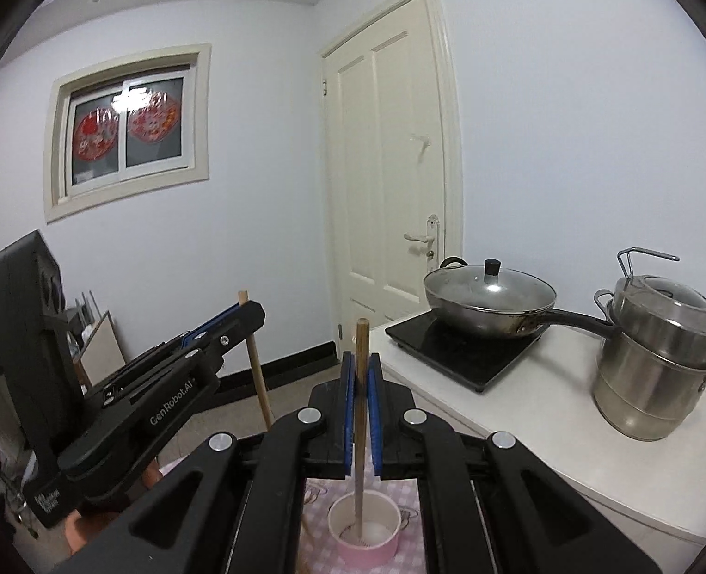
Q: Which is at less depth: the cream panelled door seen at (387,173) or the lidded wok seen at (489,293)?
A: the lidded wok
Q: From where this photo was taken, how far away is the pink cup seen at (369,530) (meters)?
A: 0.28 m
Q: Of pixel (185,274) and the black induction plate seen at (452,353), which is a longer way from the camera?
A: pixel (185,274)
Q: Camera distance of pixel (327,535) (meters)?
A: 0.28 m
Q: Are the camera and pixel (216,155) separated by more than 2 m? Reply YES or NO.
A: NO
